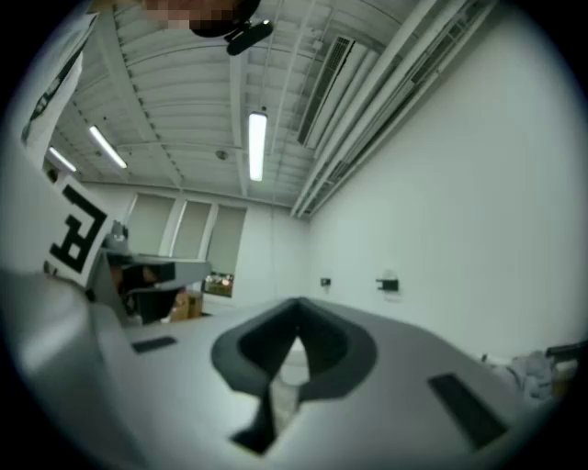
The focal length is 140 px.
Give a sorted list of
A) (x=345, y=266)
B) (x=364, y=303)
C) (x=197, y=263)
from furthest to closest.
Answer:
1. (x=345, y=266)
2. (x=364, y=303)
3. (x=197, y=263)

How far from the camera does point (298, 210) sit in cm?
334.8

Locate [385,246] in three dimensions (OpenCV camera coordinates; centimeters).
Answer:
(79.7, 15.0, 110.8)

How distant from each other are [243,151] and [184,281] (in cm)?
209.6

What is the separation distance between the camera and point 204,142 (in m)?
1.80

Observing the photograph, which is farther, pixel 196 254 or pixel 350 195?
pixel 196 254

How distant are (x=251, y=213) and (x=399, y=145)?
302.5 centimetres

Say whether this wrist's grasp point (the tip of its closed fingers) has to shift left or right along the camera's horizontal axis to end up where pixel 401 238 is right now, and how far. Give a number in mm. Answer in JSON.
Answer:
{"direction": "right", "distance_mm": 854}

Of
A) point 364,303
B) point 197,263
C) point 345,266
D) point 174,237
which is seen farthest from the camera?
point 174,237

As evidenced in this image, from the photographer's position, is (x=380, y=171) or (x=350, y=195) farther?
(x=350, y=195)

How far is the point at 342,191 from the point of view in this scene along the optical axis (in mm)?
2062

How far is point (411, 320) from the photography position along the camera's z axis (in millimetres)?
697

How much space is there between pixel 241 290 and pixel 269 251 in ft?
3.36

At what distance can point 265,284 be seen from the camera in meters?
2.77

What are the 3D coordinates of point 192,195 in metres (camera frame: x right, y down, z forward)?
(-2.645, -0.885, 2.971)

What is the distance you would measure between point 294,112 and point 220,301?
3.54 metres

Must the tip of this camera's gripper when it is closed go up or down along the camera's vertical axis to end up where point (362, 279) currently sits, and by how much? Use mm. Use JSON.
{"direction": "down", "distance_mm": 468}

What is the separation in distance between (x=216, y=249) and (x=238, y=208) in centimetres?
111.1

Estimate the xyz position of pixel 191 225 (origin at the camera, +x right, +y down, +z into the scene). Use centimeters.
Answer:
(-247.4, -10.4, 279.6)

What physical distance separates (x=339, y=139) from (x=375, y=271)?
1.48m

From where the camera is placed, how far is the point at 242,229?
3.13 metres

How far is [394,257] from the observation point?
0.99 m

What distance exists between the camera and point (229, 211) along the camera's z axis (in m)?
3.19

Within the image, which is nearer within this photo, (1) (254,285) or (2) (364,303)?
(2) (364,303)

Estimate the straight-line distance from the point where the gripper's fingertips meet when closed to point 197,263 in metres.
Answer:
0.10

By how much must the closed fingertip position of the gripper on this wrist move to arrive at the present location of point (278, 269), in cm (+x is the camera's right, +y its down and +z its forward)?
(-37.9, 81.7, 282.9)

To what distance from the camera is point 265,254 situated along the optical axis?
2.97 meters
